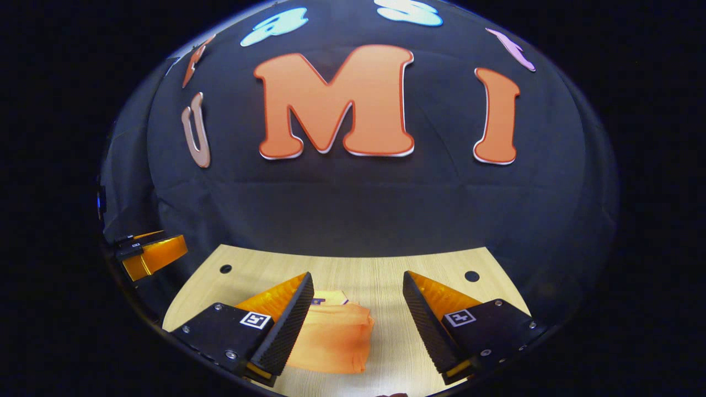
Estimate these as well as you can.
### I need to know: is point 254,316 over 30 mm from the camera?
yes

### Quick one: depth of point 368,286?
approximately 438 mm

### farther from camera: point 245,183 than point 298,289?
yes

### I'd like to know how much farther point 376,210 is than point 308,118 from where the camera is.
approximately 117 mm

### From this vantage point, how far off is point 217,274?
approximately 434 mm

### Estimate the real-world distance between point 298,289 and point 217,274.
approximately 587 mm

